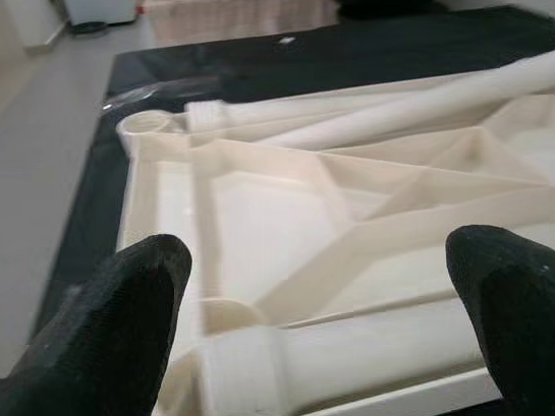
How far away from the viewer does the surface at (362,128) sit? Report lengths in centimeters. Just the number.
39

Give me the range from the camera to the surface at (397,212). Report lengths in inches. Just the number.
13

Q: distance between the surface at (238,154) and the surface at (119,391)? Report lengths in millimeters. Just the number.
333

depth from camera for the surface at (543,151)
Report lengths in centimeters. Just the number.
37

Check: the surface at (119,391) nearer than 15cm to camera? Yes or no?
Yes.

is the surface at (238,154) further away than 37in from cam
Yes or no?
No.

